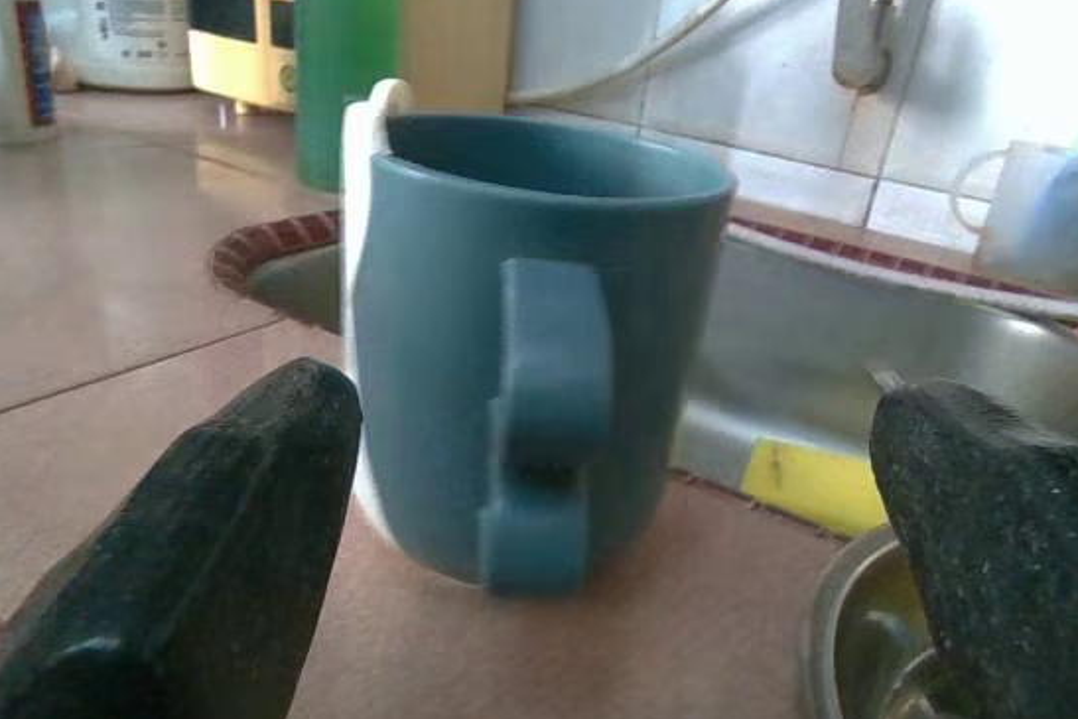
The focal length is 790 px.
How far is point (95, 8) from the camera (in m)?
0.659
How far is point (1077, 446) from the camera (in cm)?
7.4
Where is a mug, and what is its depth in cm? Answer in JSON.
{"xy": [529, 264], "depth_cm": 12.8}
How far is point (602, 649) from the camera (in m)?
0.166
